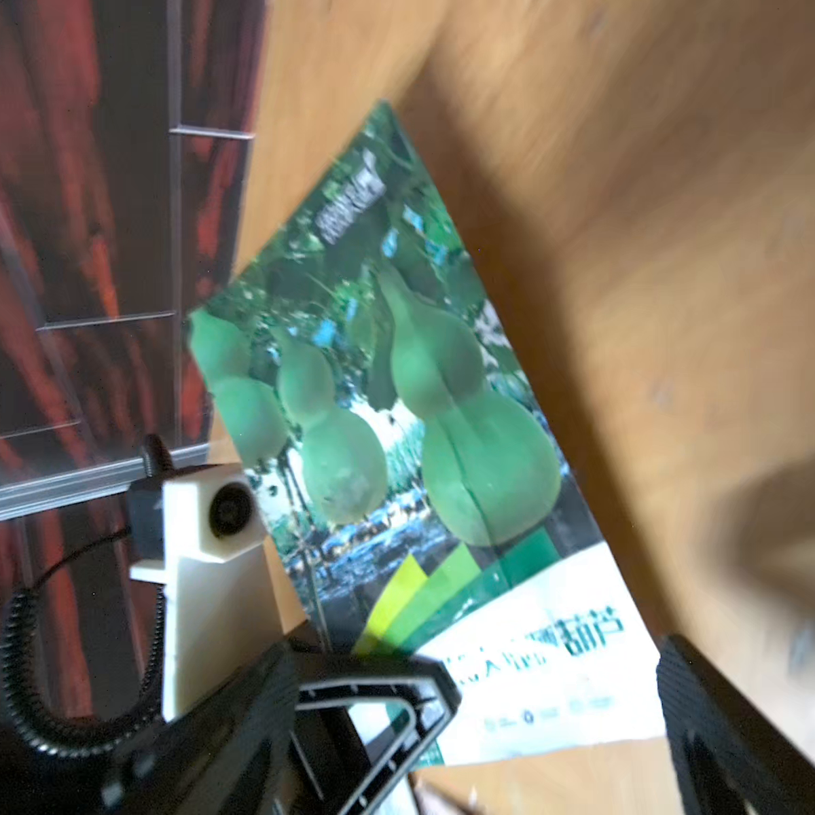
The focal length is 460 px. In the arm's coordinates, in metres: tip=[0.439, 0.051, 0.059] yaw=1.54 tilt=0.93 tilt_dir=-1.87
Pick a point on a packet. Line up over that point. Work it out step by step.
Packet: at (404, 422)
Going straight down, the gripper lands at: (580, 593)
Error right in the image ≈ -0.050 m
Error up in the image ≈ 0.034 m
Image right, in the arm's axes = (cos(yaw), sin(yaw)) = (cos(1.54), sin(1.54)) = (0.031, 1.000)
Image up, in the arm's axes = (-sin(yaw), cos(yaw)) = (-1.000, 0.031)
Move = error right × image right + error up × image up = -0.050 × (0.031, 1.000) + 0.034 × (-1.000, 0.031) = (-0.036, -0.049) m
Goal = tip + move = (0.439, 0.051) + (-0.036, -0.049) = (0.403, 0.002) m
Distance to move = √((-0.036)² + (-0.049)²) = 0.061 m
Lined up to begin with (within 0.02 m)? 0.061 ≥ 0.02, so no
